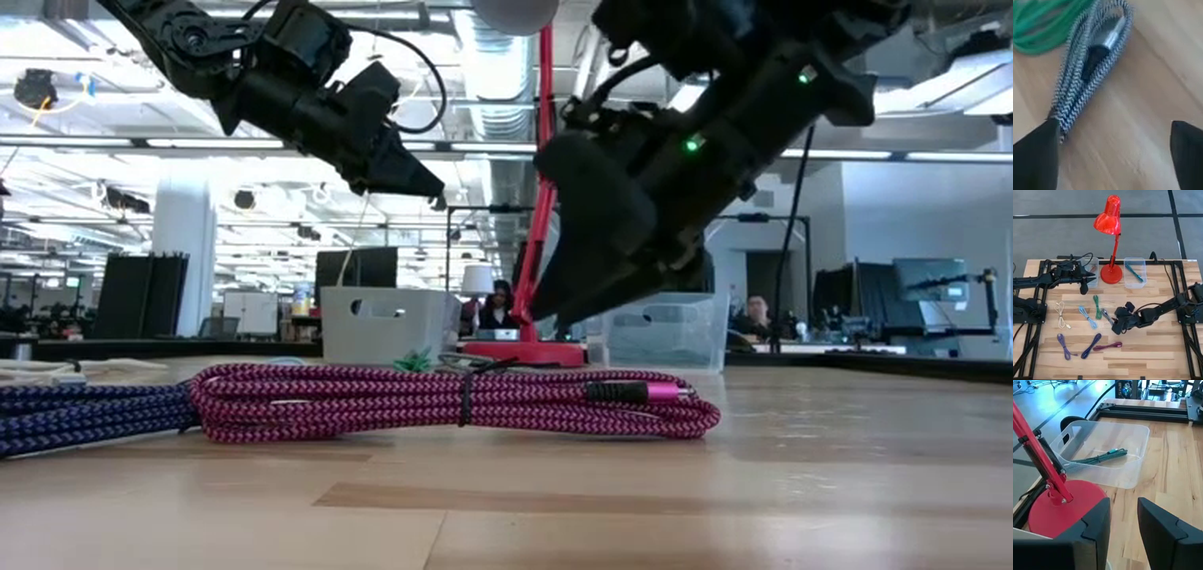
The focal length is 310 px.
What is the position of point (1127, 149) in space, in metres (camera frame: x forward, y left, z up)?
(0.156, -0.009, -0.026)

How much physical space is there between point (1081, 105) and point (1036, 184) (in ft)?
0.26

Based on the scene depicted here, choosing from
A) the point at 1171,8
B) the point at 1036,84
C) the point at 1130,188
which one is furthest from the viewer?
the point at 1171,8

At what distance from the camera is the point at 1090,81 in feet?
0.51

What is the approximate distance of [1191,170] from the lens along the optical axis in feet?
0.31

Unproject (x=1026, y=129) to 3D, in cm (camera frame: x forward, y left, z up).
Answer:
(15.9, 4.2, -1.7)

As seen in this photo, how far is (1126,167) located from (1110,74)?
0.166 ft

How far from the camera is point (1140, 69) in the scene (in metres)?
0.17

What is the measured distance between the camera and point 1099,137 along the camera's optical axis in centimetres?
15.8

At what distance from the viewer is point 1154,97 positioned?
0.17 m

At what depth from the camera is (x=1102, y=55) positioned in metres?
0.16

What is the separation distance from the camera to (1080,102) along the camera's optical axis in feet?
0.50

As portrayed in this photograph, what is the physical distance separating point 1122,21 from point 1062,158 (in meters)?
0.08

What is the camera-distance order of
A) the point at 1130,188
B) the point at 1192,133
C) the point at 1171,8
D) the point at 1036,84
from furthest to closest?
the point at 1171,8, the point at 1036,84, the point at 1130,188, the point at 1192,133

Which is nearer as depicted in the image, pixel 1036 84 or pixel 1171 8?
pixel 1036 84

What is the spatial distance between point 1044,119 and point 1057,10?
67 mm

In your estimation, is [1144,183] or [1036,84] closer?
[1144,183]

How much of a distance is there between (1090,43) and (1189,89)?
58 mm

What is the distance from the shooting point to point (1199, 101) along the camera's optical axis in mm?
167

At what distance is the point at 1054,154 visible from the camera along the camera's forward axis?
3.73 inches

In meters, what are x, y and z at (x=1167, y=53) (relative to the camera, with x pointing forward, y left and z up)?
(0.179, -0.033, 0.024)

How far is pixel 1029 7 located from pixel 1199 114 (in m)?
0.11

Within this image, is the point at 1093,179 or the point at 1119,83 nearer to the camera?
the point at 1093,179
